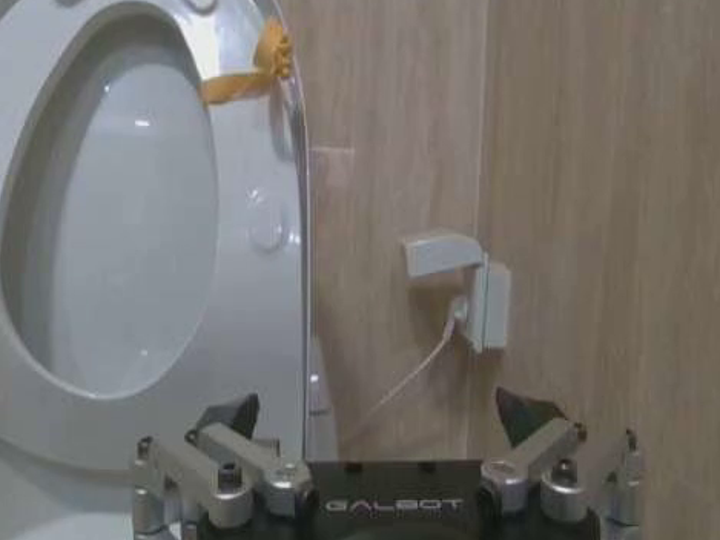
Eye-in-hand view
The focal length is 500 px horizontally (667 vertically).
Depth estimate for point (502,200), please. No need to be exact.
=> About 74 centimetres
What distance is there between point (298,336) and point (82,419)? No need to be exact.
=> About 20 centimetres
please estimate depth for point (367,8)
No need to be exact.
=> About 73 centimetres
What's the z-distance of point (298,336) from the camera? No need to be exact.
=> About 44 centimetres
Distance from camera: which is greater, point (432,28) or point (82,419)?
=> Point (432,28)
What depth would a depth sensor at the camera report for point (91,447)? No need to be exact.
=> About 44 centimetres
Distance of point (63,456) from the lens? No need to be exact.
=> About 44 centimetres
